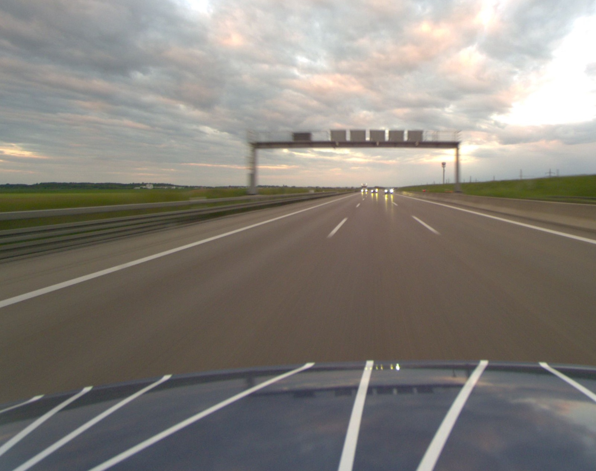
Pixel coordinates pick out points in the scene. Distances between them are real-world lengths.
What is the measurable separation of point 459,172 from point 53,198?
28156 millimetres

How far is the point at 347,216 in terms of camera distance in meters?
19.6

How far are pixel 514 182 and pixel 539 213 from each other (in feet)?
222

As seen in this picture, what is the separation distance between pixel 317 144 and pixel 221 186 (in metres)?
9.32

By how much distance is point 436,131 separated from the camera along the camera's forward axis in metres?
28.5

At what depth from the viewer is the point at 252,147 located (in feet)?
109

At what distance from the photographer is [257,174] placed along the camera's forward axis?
3319 cm

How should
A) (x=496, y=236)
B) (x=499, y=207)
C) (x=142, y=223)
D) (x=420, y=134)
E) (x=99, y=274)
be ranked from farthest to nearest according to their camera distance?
(x=420, y=134) > (x=499, y=207) > (x=142, y=223) > (x=496, y=236) > (x=99, y=274)

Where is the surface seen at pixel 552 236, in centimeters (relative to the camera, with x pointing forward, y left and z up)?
(923, -793, -14)

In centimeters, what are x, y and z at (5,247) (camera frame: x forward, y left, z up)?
(980, 668, -18)

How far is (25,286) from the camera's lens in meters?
7.85

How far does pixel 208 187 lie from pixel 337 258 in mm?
22422

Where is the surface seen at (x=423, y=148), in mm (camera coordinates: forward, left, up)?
(29630, -11873, 8157)

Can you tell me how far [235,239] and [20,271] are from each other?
16.9 feet

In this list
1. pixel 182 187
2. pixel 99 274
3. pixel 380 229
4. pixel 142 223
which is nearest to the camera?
pixel 99 274

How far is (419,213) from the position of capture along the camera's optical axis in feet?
63.6

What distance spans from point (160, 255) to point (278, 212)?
53.0 feet

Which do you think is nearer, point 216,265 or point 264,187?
point 216,265

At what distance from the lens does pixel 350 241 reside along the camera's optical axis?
10571mm

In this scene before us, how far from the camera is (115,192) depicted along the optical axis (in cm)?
1872

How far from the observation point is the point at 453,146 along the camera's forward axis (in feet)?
94.4

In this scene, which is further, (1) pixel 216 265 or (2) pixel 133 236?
(2) pixel 133 236

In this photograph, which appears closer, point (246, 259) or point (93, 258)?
point (246, 259)
